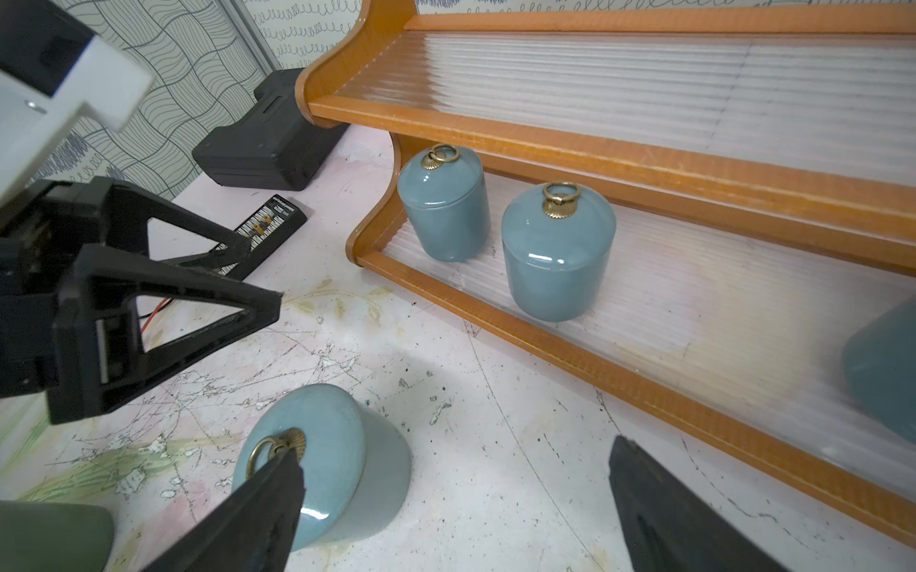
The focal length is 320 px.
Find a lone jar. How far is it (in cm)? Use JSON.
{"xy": [323, 461], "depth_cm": 17.2}
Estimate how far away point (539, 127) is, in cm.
17.2
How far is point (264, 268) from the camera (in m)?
0.40
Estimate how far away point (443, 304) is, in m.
0.29
